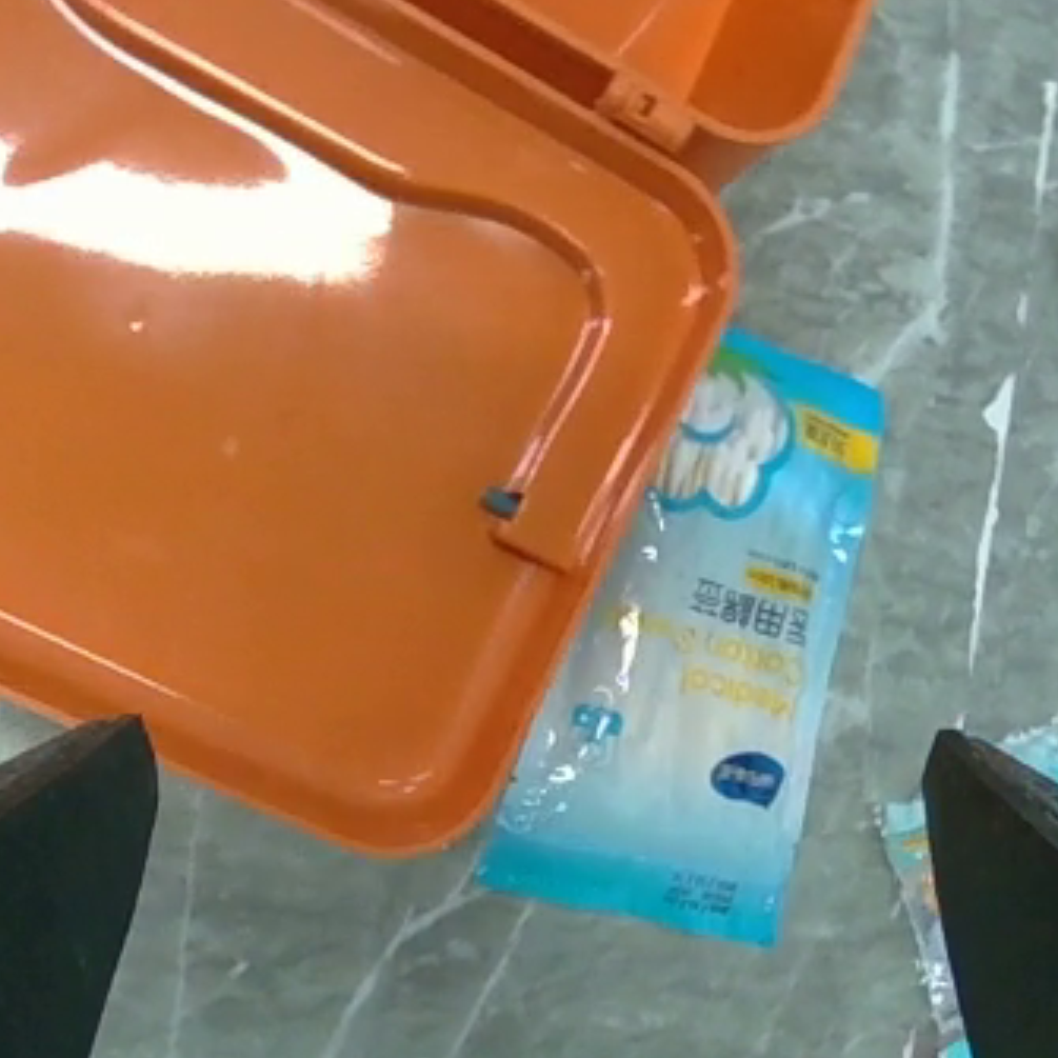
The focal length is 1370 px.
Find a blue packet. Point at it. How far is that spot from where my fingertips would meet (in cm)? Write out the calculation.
Where the fingertips would meet: pixel (534, 756), depth ≈ 14.9 cm
Blue packet: pixel (655, 806), depth ≈ 38.6 cm
Forward = object depth − fingertip depth = 38.6 − 14.9 = 23.7 cm
Right of the fingertips ≈ 2.5 cm
Down from the fingertips ≈ 4.2 cm
Straight-line distance = √(forward² + right² + down²) = √(23.7² + 2.5² + 4.2²) = 24.2 cm
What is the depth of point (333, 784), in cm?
29.2
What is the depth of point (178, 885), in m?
0.351
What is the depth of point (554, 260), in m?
0.298
